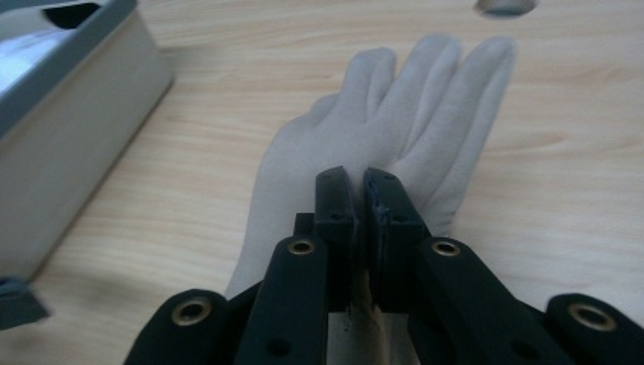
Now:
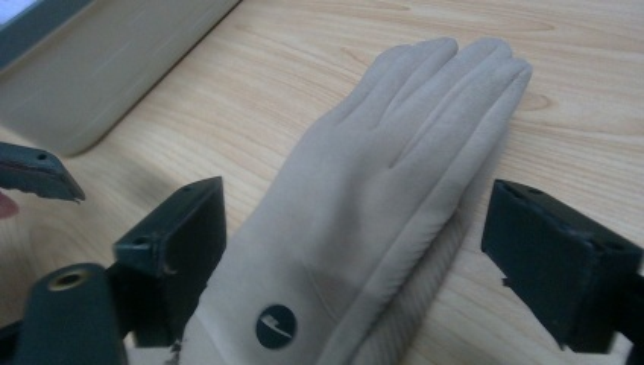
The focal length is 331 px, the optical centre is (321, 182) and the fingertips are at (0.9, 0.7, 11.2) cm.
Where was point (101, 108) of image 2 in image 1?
[35, 237]
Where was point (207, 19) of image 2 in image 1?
[136, 117]
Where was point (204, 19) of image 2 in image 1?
[133, 118]
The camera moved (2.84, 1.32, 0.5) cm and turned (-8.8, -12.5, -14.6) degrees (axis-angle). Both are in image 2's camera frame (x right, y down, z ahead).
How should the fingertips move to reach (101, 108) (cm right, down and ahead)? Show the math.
Match in image 1: (35, 237)
Lens distortion: small
Corrected for the turn = (35, 237) rotated by (8.8, 12.5, 14.6) degrees = (144, 127)
Disparity in x = 144 − 101 = 43 px
Pixels from centre = 144 − 321 = -177 px
Depth = (focal length × move right − pixels from centre × move ahead) ÷ disparity = (331 × 2.84 − (-177) × 0.5) ÷ 43 = (940.04 − (-88.5)) ÷ 43 = 1028.54 ÷ 43 = 23.9 cm
Right of the camera ≈ -16.0 cm
Down from the camera ≈ -5.4 cm
From the fingertips = (right, down, depth) − fingertips = (-16.0, -5.4, 23.9) − (0.9, 0.7, 11.2) = (-16.9, -6.1, 12.7) cm
Would closing now pinch that exact spot? no
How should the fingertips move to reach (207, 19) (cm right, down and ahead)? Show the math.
Match in image 1: (136, 117)
Lens distortion: small
Corrected for the turn = (136, 117) rotated by (8.8, 12.5, 14.6) degrees = (241, 36)
Disparity in x = 241 − 207 = 34 px
Pixels from centre = 241 − 321 = -80 px
Depth = (focal length × move right − pixels from centre × move ahead) ÷ disparity = (331 × 2.84 − (-80) × 0.5) ÷ 34 = (940.04 − (-40)) ÷ 34 = 980.04 ÷ 34 = 28.8 cm
Right of the camera = (x − centre x) × depth ÷ focal length = (207 − 321) × 28.8 ÷ 331 = -9.9 cm
Down from the camera = (y − centre y) × depth ÷ focal length = (19 − 182) × 28.8 ÷ 331 = -14.2 cm
From the fingertips = (right, down, depth) − fingertips = (-9.9, -14.2, 28.8) − (0.9, 0.7, 11.2) = (-10.8, -14.9, 17.6) cm
Would closing now pinch that exact spot? no
